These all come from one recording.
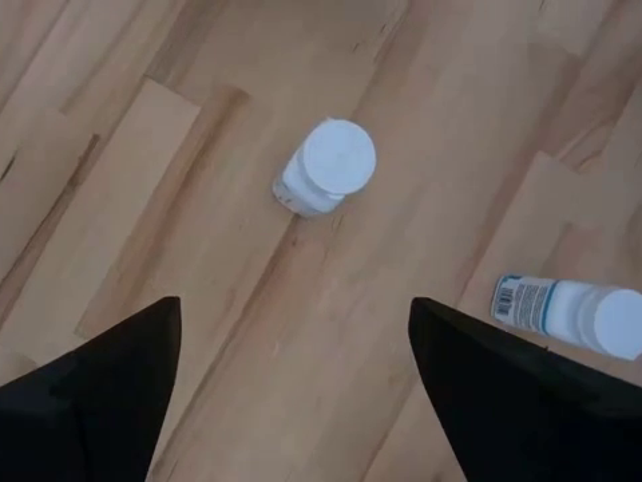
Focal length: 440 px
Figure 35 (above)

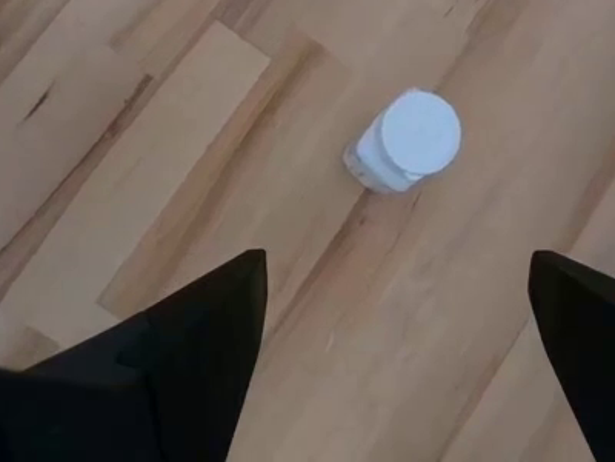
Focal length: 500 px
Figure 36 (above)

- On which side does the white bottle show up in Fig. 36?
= right
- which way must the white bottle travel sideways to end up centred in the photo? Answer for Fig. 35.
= left
